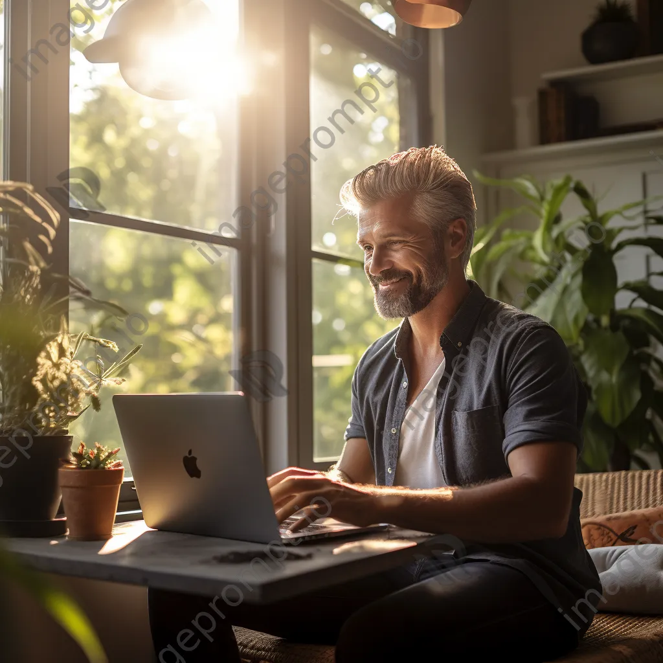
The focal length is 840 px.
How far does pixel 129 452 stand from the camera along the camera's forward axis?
1.40 meters

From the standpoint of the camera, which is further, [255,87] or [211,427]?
[255,87]

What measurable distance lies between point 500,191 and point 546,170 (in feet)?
0.77

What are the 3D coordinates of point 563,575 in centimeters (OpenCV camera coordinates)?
(42, 44, 152)

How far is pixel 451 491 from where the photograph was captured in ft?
4.51

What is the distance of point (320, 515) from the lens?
1288 millimetres

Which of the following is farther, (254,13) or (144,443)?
(254,13)

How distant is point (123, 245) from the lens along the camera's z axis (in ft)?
6.93

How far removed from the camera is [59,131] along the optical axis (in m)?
1.80

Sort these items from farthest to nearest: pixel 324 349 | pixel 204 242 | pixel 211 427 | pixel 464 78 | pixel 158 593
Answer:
pixel 464 78, pixel 324 349, pixel 204 242, pixel 158 593, pixel 211 427

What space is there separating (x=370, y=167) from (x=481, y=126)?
202 centimetres

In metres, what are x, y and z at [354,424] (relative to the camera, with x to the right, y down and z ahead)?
(0.05, 0.22, 1.93)

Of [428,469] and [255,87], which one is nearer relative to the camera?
[428,469]

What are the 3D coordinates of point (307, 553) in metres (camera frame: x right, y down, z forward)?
(-0.03, 0.31, 1.17)

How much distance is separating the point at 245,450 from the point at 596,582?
82 centimetres

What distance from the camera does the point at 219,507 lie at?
1.29 metres

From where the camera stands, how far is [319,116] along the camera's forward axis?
2.78 m

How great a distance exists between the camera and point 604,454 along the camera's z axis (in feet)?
9.64

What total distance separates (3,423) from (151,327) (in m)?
0.81

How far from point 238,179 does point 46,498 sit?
4.45 feet

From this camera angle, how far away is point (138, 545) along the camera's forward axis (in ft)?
4.14

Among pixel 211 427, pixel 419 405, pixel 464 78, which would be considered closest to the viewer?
pixel 211 427

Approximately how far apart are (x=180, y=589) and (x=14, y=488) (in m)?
0.47
